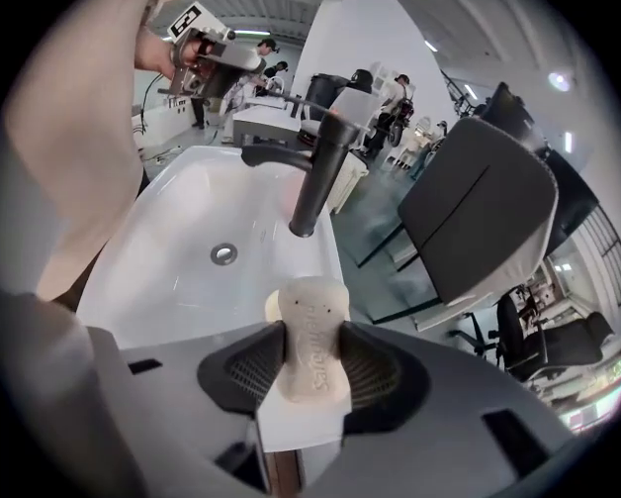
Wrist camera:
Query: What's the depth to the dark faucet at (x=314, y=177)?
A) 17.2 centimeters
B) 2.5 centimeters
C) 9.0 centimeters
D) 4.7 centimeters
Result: A
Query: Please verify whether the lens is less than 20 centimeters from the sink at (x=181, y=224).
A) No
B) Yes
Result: A
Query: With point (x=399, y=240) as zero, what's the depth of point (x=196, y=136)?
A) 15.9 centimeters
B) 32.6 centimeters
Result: B
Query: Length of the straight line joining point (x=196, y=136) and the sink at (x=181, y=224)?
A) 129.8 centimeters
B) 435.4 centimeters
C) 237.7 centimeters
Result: C
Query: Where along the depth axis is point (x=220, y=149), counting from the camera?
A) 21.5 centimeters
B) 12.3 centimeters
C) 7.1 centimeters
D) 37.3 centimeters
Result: D
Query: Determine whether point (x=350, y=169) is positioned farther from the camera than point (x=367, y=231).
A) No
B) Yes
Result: A
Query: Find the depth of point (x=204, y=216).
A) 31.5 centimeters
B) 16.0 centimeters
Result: A
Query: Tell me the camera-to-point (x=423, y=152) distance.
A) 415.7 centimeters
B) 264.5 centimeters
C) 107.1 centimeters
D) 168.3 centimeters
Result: B
